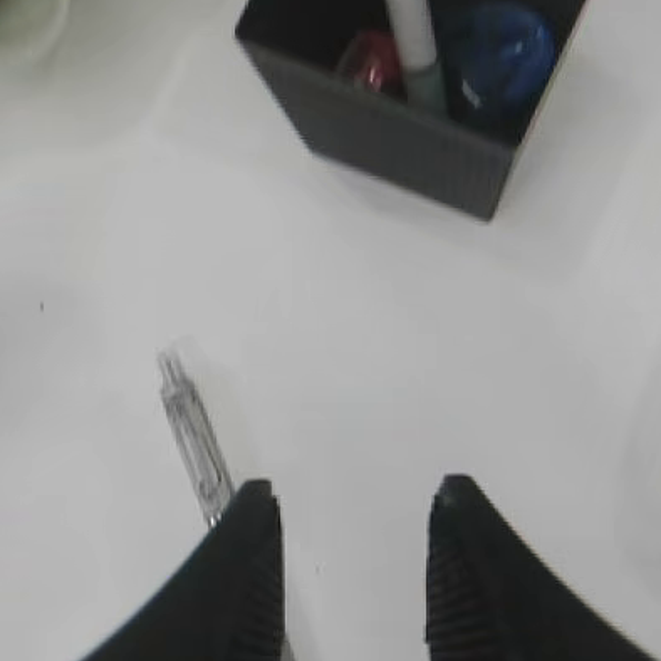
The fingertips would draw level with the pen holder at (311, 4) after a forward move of 14.4 cm.
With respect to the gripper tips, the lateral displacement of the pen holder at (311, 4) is 0.8 cm left.
